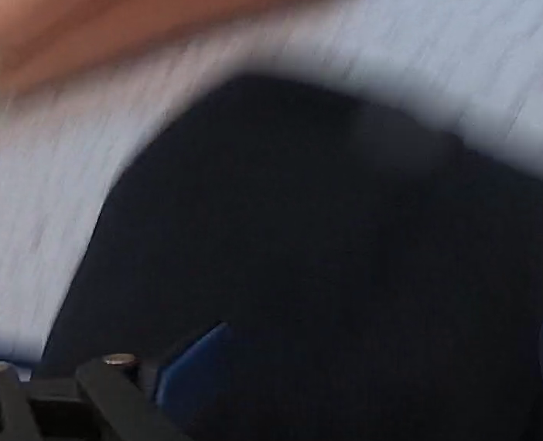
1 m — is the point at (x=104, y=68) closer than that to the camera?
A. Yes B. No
A.
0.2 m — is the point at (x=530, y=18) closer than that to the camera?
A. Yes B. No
B.
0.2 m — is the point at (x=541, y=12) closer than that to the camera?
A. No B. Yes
A.
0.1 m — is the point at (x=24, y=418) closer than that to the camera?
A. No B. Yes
B.
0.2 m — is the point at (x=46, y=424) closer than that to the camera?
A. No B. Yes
B.
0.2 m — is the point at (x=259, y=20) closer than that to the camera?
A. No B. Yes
A.
